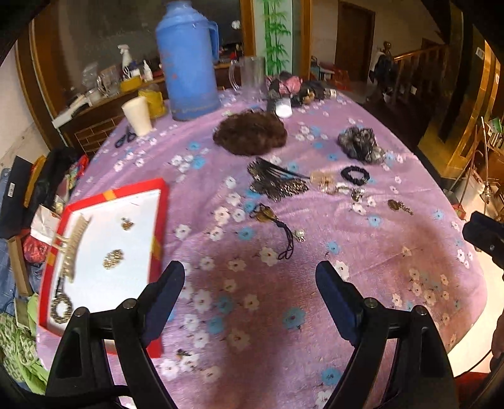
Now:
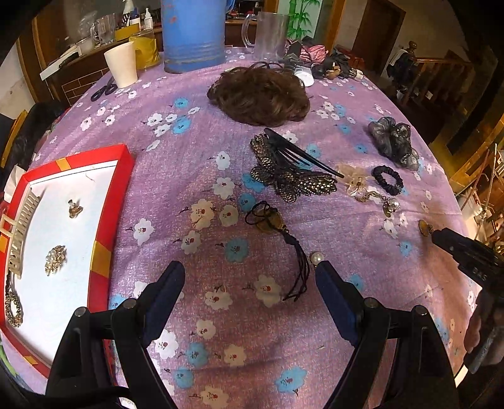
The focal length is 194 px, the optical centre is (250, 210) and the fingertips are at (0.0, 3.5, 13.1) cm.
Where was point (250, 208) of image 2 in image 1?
[252, 209]
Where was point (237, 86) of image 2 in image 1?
[233, 130]
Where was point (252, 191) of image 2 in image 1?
[252, 199]
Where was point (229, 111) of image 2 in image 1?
[230, 148]
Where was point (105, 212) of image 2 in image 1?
[157, 223]
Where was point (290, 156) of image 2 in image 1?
[275, 173]
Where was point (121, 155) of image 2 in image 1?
[161, 185]
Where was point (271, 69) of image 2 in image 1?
[254, 114]
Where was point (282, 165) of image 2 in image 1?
[269, 179]
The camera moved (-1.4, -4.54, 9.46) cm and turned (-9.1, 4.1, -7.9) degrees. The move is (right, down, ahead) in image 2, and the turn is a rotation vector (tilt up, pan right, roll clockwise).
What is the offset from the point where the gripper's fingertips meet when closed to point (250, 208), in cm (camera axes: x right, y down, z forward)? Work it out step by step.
Same point in image 1: (252, 209)
Lens distortion: small
Without the rotation = (252, 209) rotated by (9.1, -4.1, 7.9) degrees = (240, 177)
Disparity in y = 177 - 208 = -31 px
Pixels from centre = 177 - 210 = -33 px
Depth = (focal length * move down - pixels from centre * move ahead) / disparity = (194 * (-4.54) - (-33) * 9.46) / (-31) = (-880.76 - (-312.18)) / (-31) = -568.58 / (-31) = 18.3 cm
Right of the camera = (x - centre x) * depth / focal length = (250 - 250) * 18.3 / 194 = 0.0 cm
Down from the camera = (y - centre y) * depth / focal length = (208 - 210) * 18.3 / 194 = -0.2 cm
From the fingertips = (right, down, depth) - fingertips = (0.0, -0.2, 18.3) - (0.0, 3.5, 13.1) = (0.0, -3.7, 5.2) cm
Between the fingers? no
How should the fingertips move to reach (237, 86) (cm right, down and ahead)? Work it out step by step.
Same point in image 1: (233, 130)
Lens distortion: too large to triangulate
Depth ≈ 20.8 cm
Right of the camera ≈ -1.6 cm
Down from the camera ≈ -15.8 cm
From the fingertips = (right, down, depth) - fingertips = (-1.6, -15.8, 20.8) - (0.0, 3.5, 13.1) = (-1.6, -19.3, 7.7) cm
Between the fingers? no
